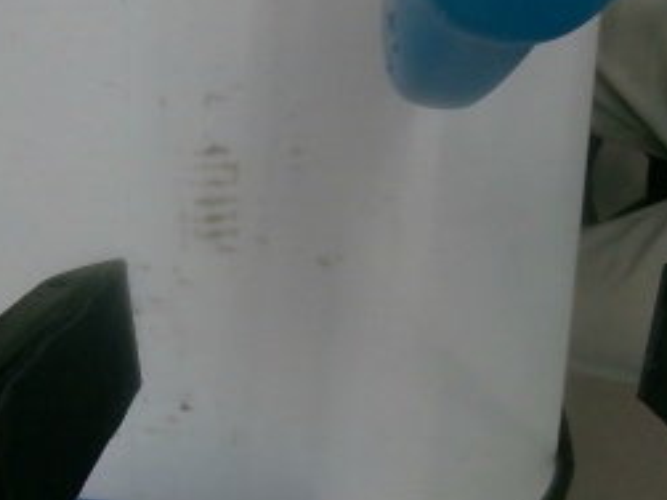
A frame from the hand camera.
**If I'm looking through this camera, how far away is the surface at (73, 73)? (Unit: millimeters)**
393 mm.

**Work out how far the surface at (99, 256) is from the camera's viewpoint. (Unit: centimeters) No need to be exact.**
40 cm.

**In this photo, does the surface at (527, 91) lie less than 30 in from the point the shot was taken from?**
Yes.

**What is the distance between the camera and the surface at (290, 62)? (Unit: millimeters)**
377 mm.

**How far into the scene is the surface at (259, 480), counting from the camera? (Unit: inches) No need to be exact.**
16 in.

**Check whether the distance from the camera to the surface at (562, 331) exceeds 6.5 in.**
Yes.

